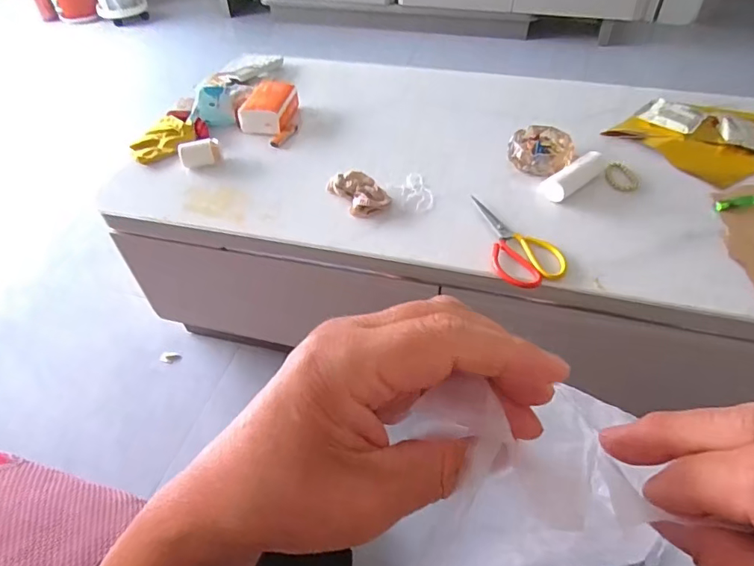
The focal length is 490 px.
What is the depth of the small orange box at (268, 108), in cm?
106.1
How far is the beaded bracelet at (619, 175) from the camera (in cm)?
91.8
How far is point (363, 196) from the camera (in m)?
0.86
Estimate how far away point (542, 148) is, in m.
0.93
